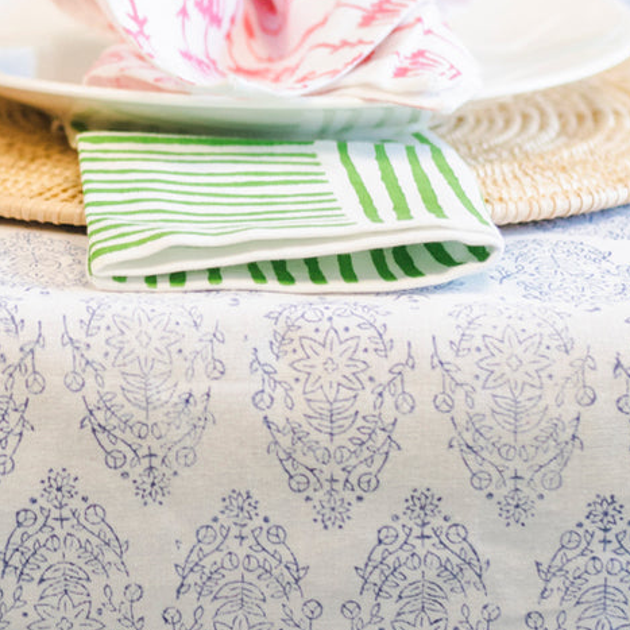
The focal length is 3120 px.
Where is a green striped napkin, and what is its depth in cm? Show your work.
Pixel: (282, 212)
Edges: (85, 200), (495, 230)
Apparent size = sqrt((495 - 85)**2 + (230 - 200)**2) = 411 px
Physical size ~ 12.3 cm
Distance = focal length * physical size / apparent size = 3120 * 12.3 / 411 = 93.4 cm
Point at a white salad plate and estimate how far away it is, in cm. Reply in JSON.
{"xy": [54, 51], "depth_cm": 110.6}
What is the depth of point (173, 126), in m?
1.002
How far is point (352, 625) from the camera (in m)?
0.897
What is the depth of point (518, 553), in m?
0.893
